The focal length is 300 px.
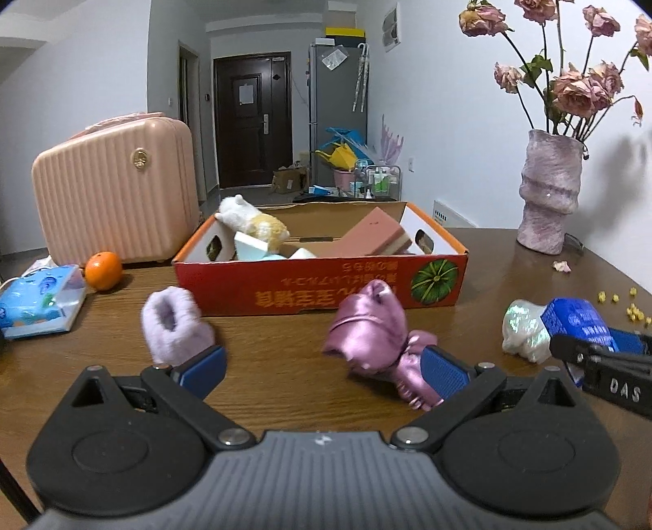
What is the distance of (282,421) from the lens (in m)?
0.215

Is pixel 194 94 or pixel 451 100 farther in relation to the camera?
pixel 194 94

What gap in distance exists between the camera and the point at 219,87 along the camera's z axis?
3819 millimetres

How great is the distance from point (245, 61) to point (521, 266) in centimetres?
477.3

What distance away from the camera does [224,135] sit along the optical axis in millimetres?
4194

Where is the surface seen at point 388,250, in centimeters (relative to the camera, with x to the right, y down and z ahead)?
(7.3, -2.5, 34.6)

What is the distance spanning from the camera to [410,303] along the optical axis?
0.344 meters

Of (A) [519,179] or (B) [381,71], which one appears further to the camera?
(B) [381,71]

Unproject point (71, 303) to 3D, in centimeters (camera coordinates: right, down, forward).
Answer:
(-34.7, 4.2, 30.8)

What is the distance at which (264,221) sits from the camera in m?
0.406

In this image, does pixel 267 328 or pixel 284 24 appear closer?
pixel 267 328

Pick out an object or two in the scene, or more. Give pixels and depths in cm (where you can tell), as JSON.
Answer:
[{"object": "pink suitcase", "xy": [114, 192], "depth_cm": 38.1}, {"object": "pink satin scrunchie", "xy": [375, 338], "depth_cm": 20.6}, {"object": "plush toy", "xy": [253, 218], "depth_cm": 40.9}, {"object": "iridescent pouch", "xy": [524, 330], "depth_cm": 24.1}, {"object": "fluffy lilac sock", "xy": [175, 324]}, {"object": "red cardboard box", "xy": [326, 292], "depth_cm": 32.7}]

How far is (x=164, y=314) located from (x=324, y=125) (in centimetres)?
285.6

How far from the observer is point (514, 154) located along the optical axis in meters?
0.829

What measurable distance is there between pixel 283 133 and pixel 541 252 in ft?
14.683

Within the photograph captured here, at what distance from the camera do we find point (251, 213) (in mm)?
450

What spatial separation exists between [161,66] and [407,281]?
312.4 centimetres

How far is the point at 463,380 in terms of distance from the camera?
96 millimetres
